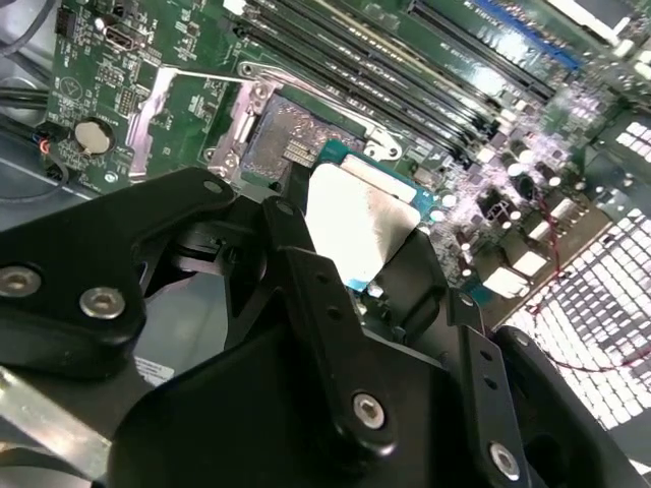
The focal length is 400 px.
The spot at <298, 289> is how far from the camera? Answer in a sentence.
The z-distance from the camera to the spot at <298, 289> is 8.2 cm.
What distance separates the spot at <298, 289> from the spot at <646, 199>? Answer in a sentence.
From the spot at <298, 289> to the spot at <646, 199> it is 20.9 cm.
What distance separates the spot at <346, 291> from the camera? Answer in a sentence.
From the viewpoint of this photo, the spot at <346, 291> is 8.9 cm away.
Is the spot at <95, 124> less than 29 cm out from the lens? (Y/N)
Y
